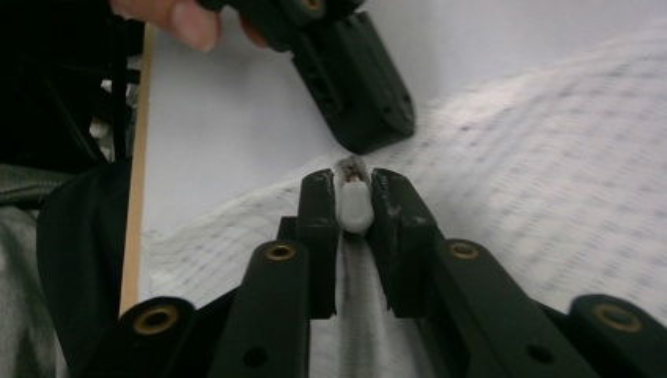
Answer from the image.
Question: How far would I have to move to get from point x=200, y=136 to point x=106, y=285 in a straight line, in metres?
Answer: 0.109

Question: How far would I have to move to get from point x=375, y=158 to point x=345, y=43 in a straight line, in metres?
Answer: 0.037

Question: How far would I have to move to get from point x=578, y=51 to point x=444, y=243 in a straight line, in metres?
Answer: 0.093

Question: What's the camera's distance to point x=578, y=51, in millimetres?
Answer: 114

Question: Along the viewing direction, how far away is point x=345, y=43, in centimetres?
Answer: 10.4

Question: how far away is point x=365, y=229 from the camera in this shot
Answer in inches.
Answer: 3.5

